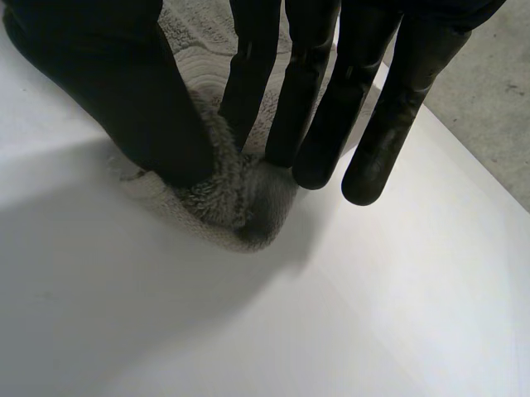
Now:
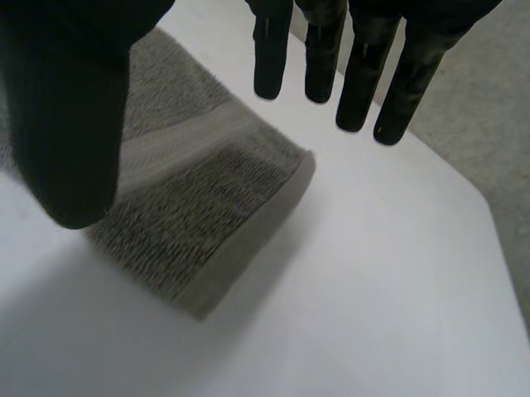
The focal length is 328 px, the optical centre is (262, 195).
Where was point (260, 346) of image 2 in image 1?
[318, 335]
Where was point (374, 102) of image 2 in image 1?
[437, 119]
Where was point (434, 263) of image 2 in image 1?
[508, 292]
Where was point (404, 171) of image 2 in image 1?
[470, 190]
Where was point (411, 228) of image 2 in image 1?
[482, 248]
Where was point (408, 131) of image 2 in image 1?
[470, 154]
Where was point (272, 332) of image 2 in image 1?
[332, 322]
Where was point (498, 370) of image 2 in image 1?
out of view
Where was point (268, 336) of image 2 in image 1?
[328, 326]
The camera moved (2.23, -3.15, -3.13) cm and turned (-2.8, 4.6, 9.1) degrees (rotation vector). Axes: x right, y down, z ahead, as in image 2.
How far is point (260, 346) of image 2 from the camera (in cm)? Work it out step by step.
Match in image 1: (318, 335)
Lens distortion: small
Corrected for the turn = (318, 335) rotated by (2.8, -4.6, -9.1) degrees = (310, 307)
Disparity in x = 310 - 260 = 50 px
Pixels from centre = 310 - 262 = 48 px
Depth = (focal length * move right - pixels from centre * move ahead) / disparity = (328 * 2.23 - 48 * (-3.13)) / 50 = (731.44 - (-150.24)) / 50 = 881.68 / 50 = 17.6 cm
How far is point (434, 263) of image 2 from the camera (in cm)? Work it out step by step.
Match in image 1: (508, 292)
Lens distortion: small
Corrected for the turn = (508, 292) rotated by (2.8, -4.6, -9.1) degrees = (477, 235)
Disparity in x = 477 - 434 = 43 px
Pixels from centre = 477 - 262 = 215 px
Depth = (focal length * move right - pixels from centre * move ahead) / disparity = (328 * 2.23 - 215 * (-3.13)) / 43 = (731.44 - (-672.95)) / 43 = 1404.39 / 43 = 32.7 cm
